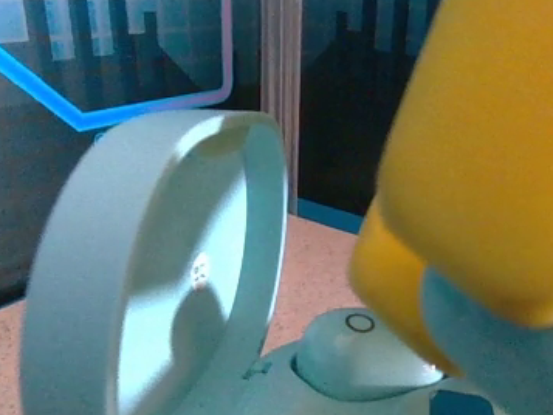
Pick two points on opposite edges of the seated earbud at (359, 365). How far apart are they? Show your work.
Physical size ~ 1.6 cm
Edges: (309, 323), (394, 395)
Apparent size = sqrt((394 - 309)**2 + (395 - 323)**2) = 111 px
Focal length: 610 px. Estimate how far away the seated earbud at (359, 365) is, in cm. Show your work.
Depth = focal length * physical size / apparent size = 610 * 1.6 / 111 = 8.8 cm
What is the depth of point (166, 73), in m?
0.675
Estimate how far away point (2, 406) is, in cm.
43.5
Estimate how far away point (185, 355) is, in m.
0.085
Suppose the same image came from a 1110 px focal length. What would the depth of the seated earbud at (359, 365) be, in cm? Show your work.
Depth = focal length * physical size / apparent size = 1110 * 1.6 / 111 = 16.0 cm
